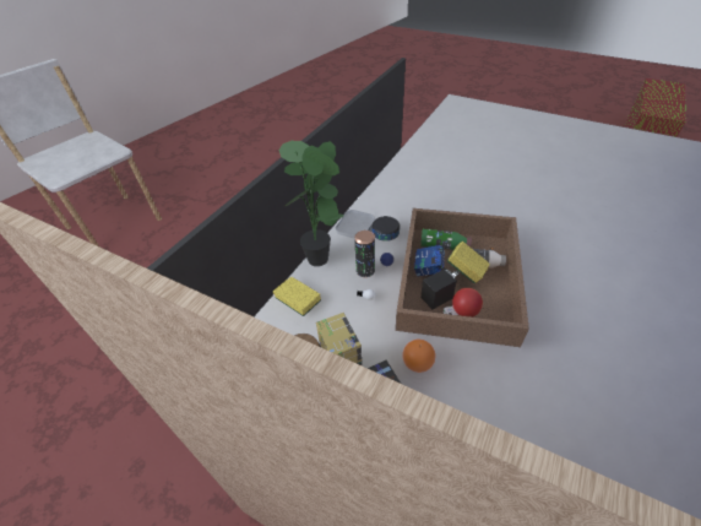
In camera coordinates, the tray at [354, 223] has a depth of 130.6 cm.
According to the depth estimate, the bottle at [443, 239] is 117.2 cm from the camera.
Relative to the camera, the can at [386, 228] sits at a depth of 123.4 cm.
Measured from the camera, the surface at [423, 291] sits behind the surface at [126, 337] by 49.4 cm.
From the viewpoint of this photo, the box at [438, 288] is 100.6 cm away.
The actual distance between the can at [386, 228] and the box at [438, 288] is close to 30.1 cm.
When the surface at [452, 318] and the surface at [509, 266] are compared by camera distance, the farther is the surface at [509, 266].
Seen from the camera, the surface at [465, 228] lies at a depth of 123.4 cm.
